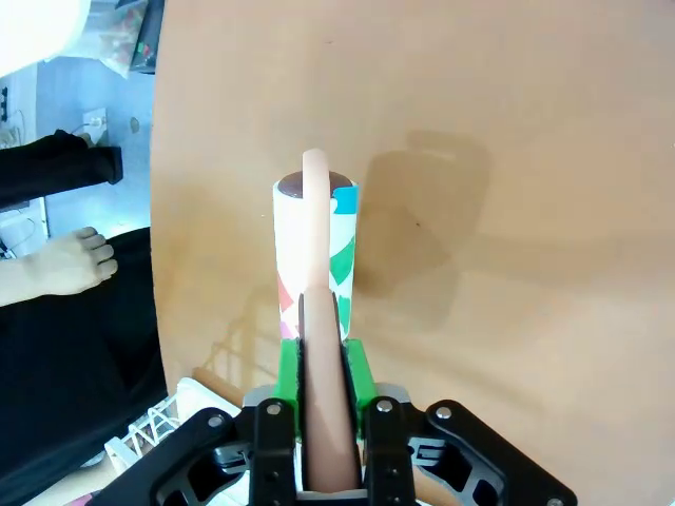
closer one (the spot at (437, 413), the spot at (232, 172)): the spot at (437, 413)
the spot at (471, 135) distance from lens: 213 mm
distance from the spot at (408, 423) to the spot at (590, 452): 245 mm
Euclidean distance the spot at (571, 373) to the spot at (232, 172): 306 mm
